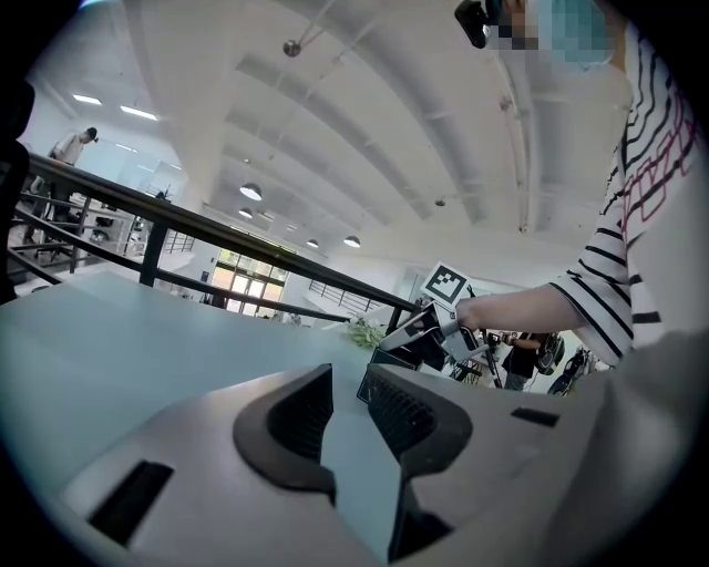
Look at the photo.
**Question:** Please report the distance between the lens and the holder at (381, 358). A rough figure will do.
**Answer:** 0.3m.

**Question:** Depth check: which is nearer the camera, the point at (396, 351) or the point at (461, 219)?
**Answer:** The point at (396, 351).

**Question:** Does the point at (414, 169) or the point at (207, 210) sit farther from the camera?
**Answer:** The point at (207, 210).

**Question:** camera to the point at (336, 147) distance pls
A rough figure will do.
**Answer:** 3.3m.

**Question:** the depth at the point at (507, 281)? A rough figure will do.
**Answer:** 3.6m.

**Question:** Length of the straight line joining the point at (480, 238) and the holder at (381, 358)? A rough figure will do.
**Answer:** 5.4m.

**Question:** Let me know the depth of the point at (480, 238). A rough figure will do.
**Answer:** 4.1m.

